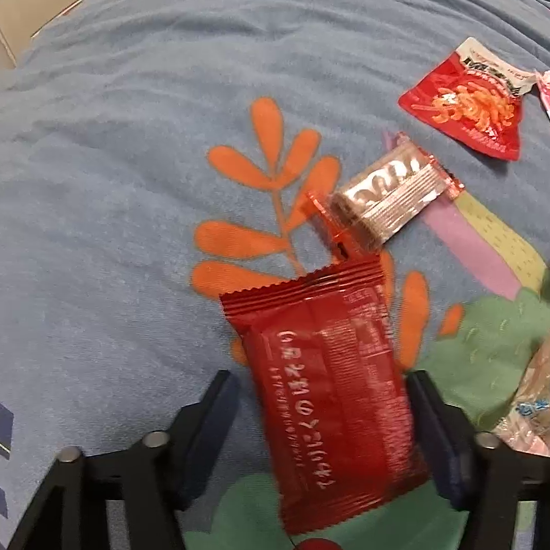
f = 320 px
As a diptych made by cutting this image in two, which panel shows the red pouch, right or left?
Right.
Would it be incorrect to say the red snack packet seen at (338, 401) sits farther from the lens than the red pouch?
Yes.
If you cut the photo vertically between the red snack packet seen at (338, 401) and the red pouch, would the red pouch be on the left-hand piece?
No.
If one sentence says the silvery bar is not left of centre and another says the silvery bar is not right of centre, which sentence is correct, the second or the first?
The first.
